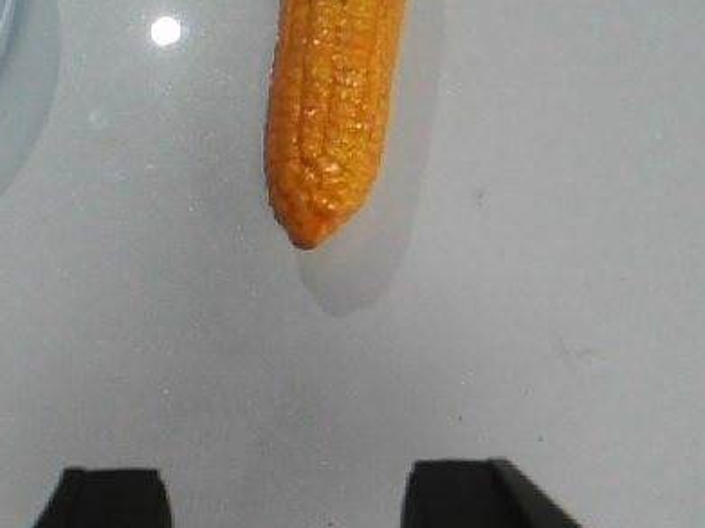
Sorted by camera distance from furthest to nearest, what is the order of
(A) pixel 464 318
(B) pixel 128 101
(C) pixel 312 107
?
(B) pixel 128 101, (A) pixel 464 318, (C) pixel 312 107

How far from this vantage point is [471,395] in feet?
0.96

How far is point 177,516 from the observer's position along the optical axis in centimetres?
28.1

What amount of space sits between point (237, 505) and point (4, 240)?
0.411 ft

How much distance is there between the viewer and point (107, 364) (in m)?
0.29

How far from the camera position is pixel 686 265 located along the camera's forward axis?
0.993ft

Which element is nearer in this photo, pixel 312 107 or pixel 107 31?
pixel 312 107

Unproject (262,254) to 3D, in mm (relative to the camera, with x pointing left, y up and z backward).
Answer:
(31, 3, -305)

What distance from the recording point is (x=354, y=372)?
29.4 centimetres

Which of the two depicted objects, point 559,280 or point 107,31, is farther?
point 107,31

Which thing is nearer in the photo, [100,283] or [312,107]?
[312,107]

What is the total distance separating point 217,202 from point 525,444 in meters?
0.13

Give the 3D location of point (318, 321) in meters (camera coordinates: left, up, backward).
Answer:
(0.012, -0.019, -0.299)

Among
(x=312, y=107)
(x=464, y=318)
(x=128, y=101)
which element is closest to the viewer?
(x=312, y=107)

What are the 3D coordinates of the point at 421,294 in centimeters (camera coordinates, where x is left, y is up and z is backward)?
(-2.3, -1.0, -30.1)

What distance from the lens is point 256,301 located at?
0.30 metres

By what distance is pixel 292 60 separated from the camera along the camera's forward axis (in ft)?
0.93

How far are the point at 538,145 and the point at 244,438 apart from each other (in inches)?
5.58

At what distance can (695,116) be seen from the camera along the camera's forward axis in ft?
1.04

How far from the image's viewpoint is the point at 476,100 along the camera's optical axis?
32.0cm

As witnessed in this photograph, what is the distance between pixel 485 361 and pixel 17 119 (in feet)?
0.62

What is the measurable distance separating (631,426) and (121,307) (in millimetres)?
171

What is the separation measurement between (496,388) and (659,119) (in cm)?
10.9
